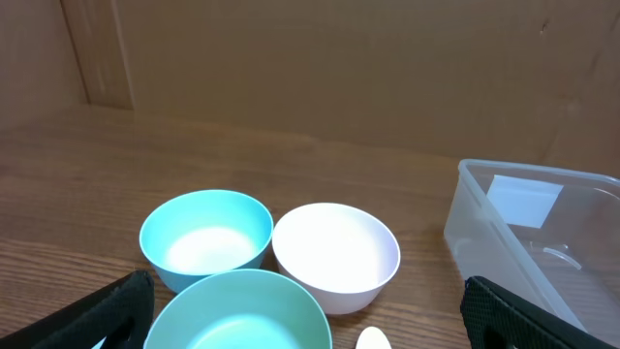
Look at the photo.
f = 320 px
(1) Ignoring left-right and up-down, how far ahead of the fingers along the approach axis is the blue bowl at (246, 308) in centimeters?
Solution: It's 11.2 cm.
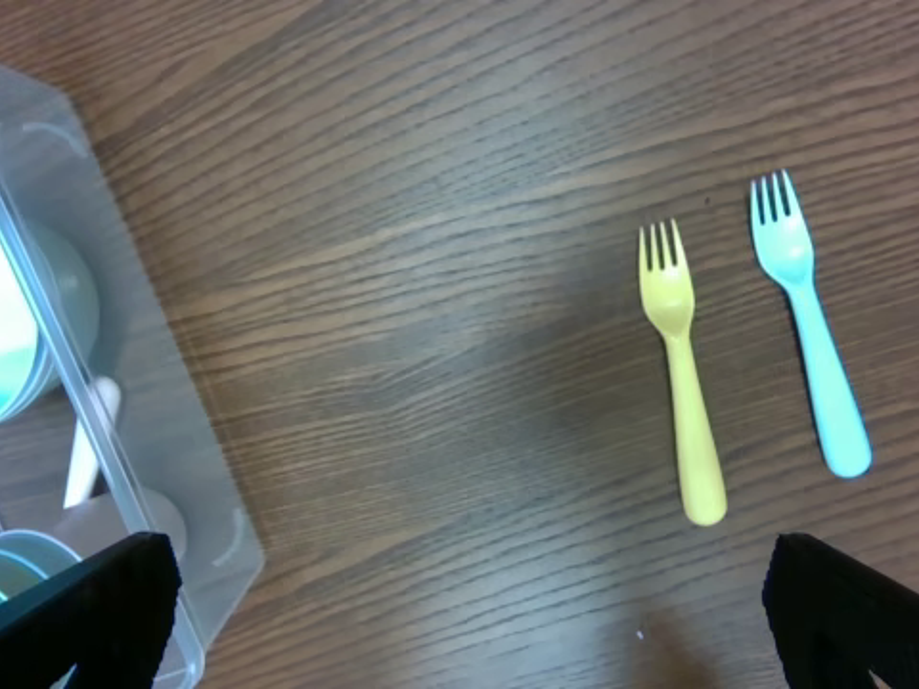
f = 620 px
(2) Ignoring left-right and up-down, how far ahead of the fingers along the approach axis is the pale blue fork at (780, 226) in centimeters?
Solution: It's 22.4 cm.
